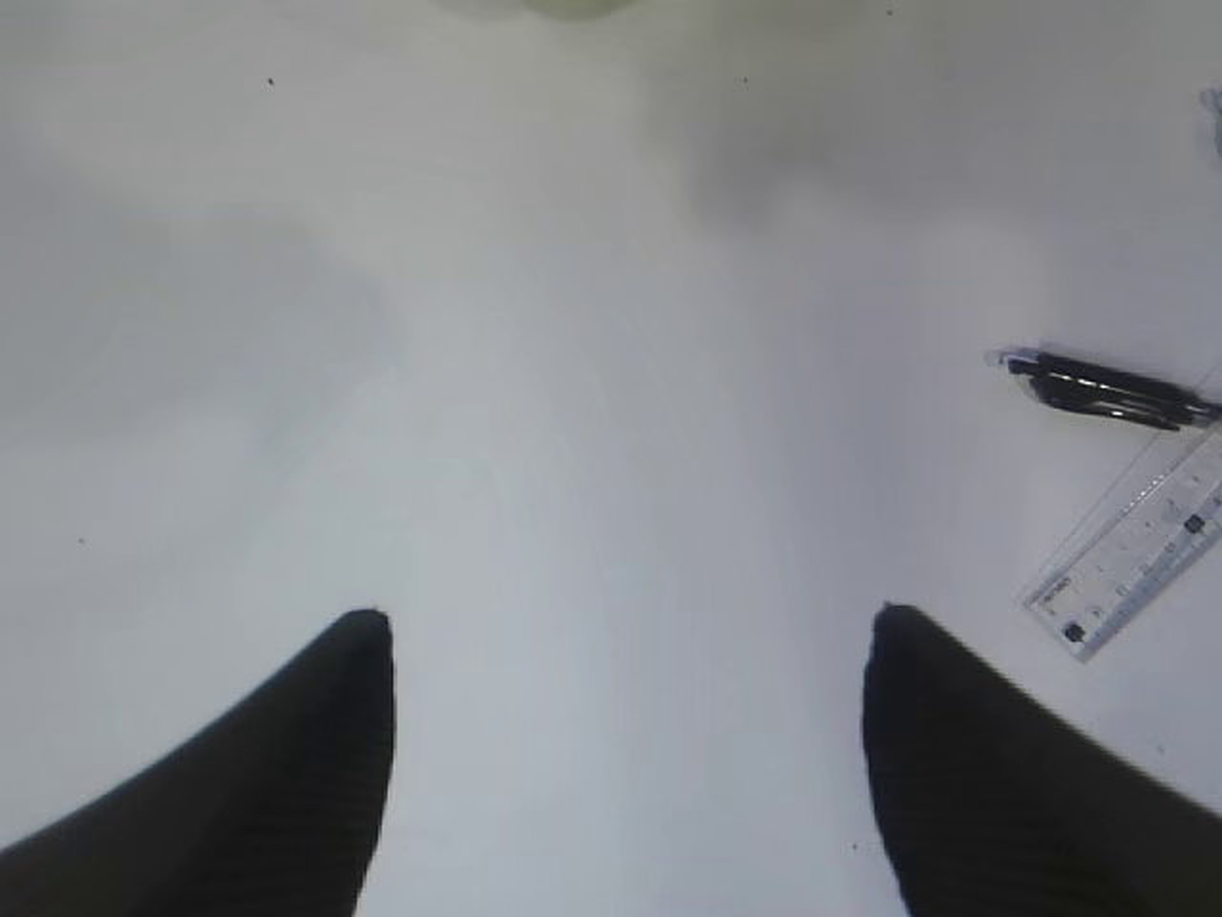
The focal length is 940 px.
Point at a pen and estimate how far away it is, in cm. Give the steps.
Location: (1075, 386)
Endpoints: (1097, 415), (1109, 368)
Apparent span = √((1109 − 1097)² + (415 − 368)²) = 49 px
True span ≈ 1.5 cm
Distance from the camera = focal length × true span / apparent span = 940 × 1.5 / 49 = 28.8 cm
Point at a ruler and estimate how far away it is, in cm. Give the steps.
Location: (1096, 591)
Endpoints: (1119, 514), (1175, 576)
Apparent span = √((1175 − 1119)² + (576 − 514)²) = 84 px
True span ≈ 2.7 cm
Distance from the camera = focal length × true span / apparent span = 940 × 2.7 / 84 = 30.2 cm
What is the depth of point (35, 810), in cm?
31.0
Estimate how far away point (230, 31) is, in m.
0.294
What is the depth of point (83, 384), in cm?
30.2
